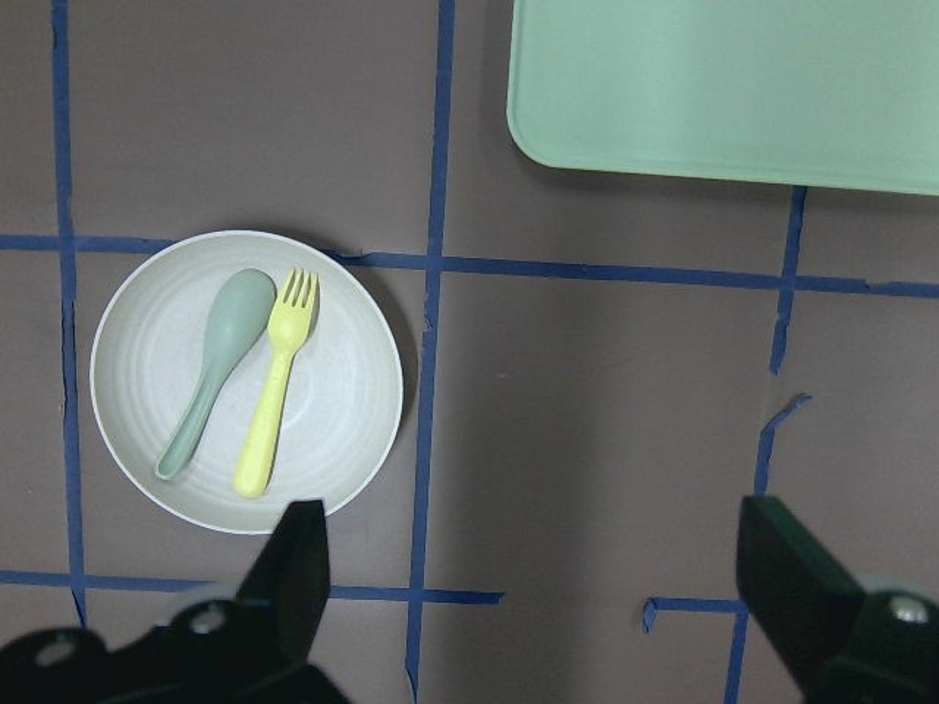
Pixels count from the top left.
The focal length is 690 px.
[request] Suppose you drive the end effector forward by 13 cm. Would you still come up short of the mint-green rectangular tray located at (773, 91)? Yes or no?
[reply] yes
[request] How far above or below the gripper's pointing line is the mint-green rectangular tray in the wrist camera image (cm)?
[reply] up 14.2 cm
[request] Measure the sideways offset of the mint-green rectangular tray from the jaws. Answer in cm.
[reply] right 16.8 cm
